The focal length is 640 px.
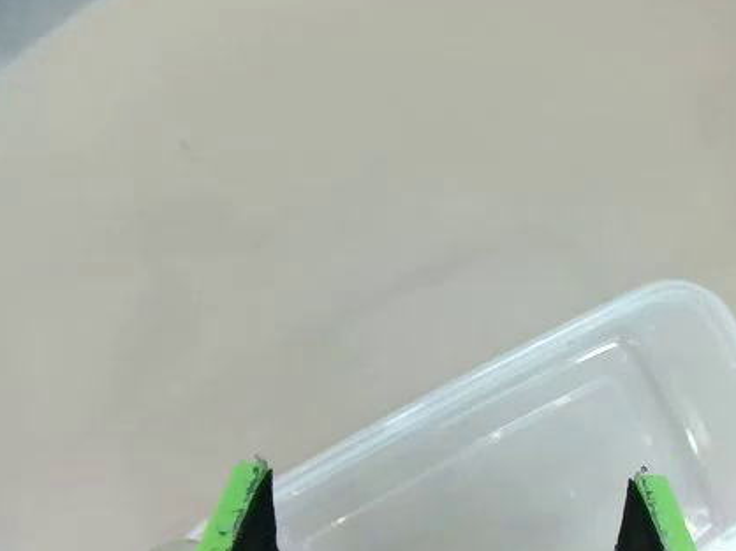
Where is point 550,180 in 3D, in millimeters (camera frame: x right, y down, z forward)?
(120, -65, 411)

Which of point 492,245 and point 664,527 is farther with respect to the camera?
point 492,245

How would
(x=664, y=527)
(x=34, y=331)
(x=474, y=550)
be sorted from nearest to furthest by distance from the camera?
1. (x=664, y=527)
2. (x=474, y=550)
3. (x=34, y=331)

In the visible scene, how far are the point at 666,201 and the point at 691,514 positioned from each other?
0.217 meters

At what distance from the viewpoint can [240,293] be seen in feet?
1.372

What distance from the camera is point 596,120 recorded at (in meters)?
0.414

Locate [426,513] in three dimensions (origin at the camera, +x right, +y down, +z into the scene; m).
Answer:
(0.037, 0.152, 0.389)

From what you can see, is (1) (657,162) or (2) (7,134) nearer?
(1) (657,162)

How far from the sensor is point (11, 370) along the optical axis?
0.426 m

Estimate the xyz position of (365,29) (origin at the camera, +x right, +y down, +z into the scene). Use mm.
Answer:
(-4, -177, 437)

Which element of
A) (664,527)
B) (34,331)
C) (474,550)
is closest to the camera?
(664,527)

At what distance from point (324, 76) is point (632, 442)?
326 mm

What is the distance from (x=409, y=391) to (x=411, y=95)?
19.9cm

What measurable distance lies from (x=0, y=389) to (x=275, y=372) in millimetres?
221

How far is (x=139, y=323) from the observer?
422 mm

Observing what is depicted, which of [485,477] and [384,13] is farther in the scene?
[384,13]

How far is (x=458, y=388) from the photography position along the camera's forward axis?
398 mm

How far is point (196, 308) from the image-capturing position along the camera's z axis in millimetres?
419

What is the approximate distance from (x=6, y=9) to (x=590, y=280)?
1.592 metres

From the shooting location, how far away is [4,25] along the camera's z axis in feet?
4.417

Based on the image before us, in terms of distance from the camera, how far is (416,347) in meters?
0.404

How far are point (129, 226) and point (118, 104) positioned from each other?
0.315ft

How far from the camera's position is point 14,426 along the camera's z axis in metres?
0.421
